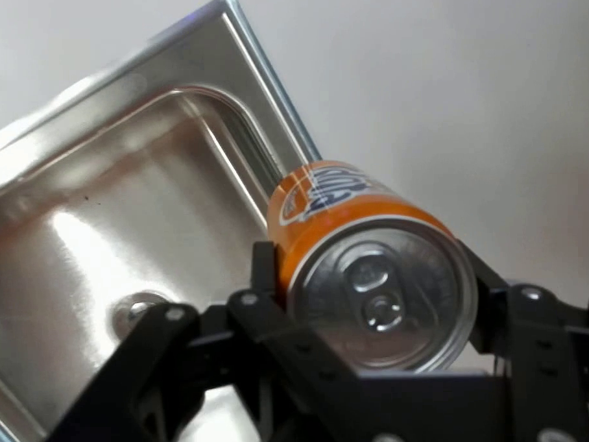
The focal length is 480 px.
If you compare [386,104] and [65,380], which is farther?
[65,380]

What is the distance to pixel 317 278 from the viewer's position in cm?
14.4

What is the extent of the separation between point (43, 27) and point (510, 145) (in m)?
0.350

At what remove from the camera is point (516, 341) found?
3.93 inches

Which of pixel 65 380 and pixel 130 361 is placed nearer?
pixel 130 361

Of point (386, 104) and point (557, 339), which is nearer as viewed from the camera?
point (557, 339)

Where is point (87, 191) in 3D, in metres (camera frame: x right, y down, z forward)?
(-0.196, -0.028, 0.443)

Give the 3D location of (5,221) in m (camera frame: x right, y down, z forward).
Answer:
(-0.274, 0.001, 0.439)

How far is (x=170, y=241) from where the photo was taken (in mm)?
469

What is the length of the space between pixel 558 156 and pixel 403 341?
0.991ft

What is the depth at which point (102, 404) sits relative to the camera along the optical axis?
8.6 centimetres

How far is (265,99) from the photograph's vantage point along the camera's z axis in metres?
0.333

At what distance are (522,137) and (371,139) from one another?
118 millimetres

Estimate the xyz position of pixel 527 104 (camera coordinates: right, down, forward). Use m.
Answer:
(0.174, -0.088, 0.368)

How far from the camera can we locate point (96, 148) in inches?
16.78

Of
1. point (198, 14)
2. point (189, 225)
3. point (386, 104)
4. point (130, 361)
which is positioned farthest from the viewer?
point (189, 225)

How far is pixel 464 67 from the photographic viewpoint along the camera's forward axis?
35.5 cm

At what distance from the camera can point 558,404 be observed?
0.266ft

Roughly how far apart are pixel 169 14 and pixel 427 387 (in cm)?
30.6

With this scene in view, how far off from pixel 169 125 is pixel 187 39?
0.414ft

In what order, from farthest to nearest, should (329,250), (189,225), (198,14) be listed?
(189,225)
(198,14)
(329,250)

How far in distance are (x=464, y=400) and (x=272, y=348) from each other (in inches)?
1.49

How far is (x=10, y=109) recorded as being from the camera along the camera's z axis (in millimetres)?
328
